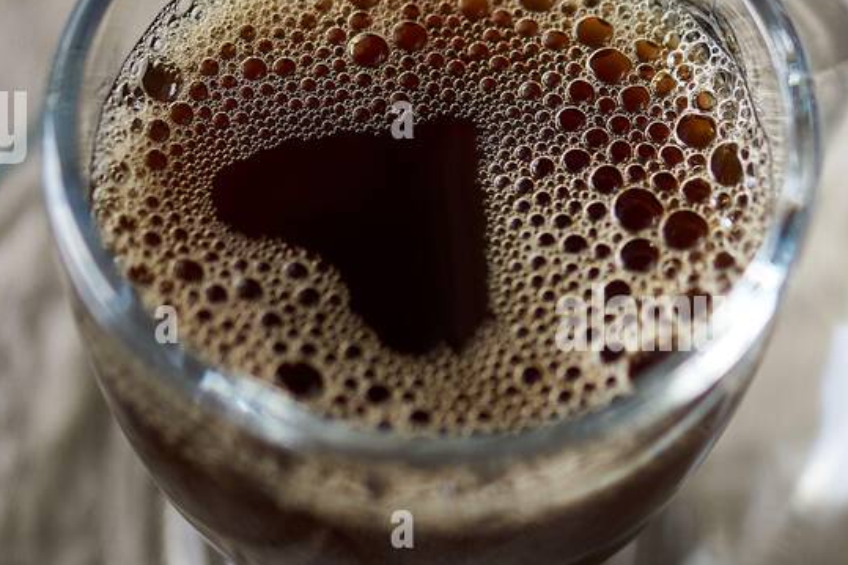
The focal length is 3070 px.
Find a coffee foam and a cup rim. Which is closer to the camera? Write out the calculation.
Coffee foam: pixel (433, 44), depth ≈ 27.8 cm
Cup rim: pixel (372, 443), depth ≈ 24.5 cm
Comparison: 24.5 < 27.8
Closer to the camera: cup rim
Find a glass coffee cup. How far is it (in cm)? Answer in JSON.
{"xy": [378, 499], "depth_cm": 25.2}
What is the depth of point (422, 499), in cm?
25.1
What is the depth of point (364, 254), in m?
0.270
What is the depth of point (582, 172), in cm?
27.5
